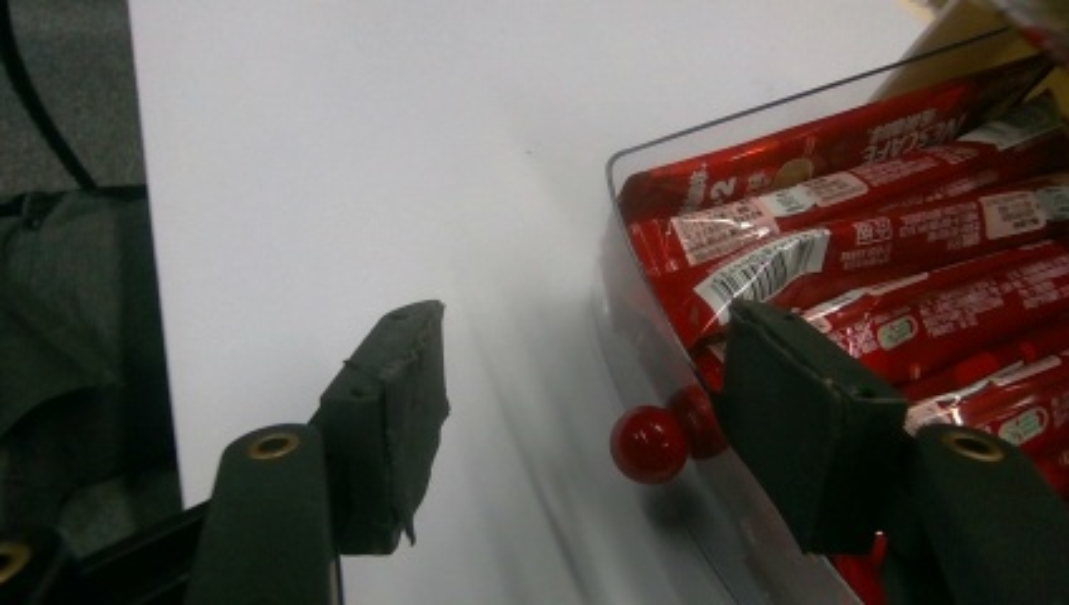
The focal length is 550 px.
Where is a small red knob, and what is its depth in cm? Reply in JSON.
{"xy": [646, 444], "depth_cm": 10.4}
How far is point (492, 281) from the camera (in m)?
0.18
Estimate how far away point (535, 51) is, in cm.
26.3
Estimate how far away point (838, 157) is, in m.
0.14
